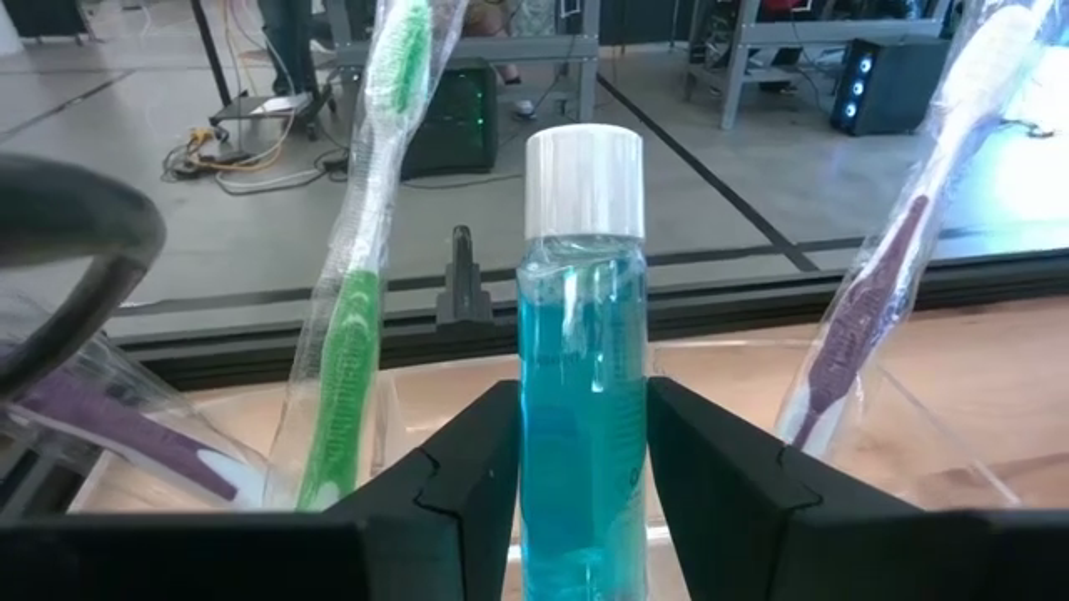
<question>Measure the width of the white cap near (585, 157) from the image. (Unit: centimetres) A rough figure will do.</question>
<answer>approximately 2 centimetres</answer>
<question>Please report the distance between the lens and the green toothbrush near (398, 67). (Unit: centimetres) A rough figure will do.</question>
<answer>approximately 12 centimetres</answer>
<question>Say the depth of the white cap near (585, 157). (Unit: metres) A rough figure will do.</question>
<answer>approximately 0.10 metres</answer>
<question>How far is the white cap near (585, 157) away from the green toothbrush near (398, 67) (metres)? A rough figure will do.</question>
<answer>approximately 0.06 metres</answer>
